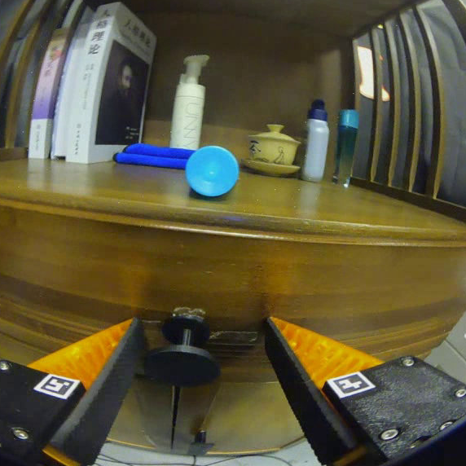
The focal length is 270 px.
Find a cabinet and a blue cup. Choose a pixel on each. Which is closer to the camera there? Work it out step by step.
Cabinet: at (197, 264), depth ≈ 12.8 cm
Blue cup: at (212, 169), depth ≈ 14.9 cm
Compare the depths: 12.8 < 14.9
Closer to the camera: cabinet
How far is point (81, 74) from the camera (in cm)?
26.5
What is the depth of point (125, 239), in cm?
12.6
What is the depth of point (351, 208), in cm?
17.5
